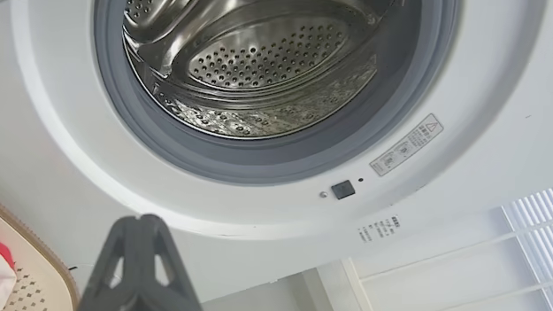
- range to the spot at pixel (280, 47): 864 millimetres
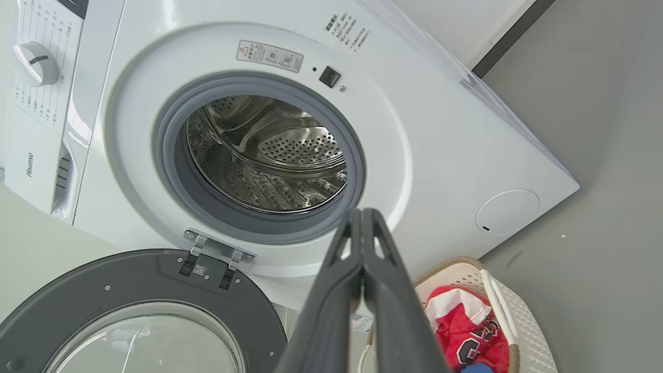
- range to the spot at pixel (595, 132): 572 millimetres
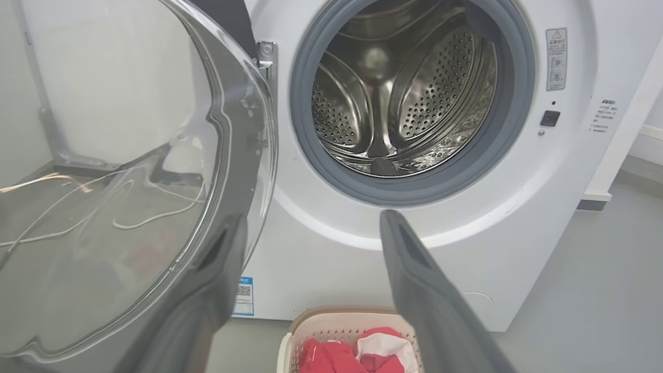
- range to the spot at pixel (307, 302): 650 millimetres
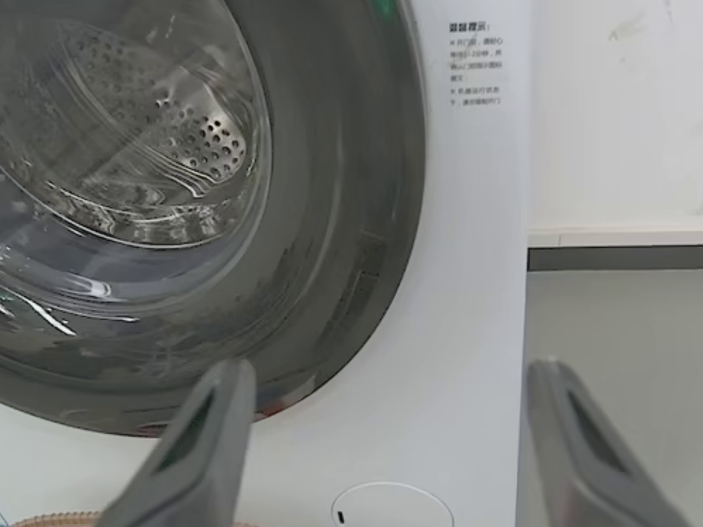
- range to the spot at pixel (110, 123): 523 millimetres
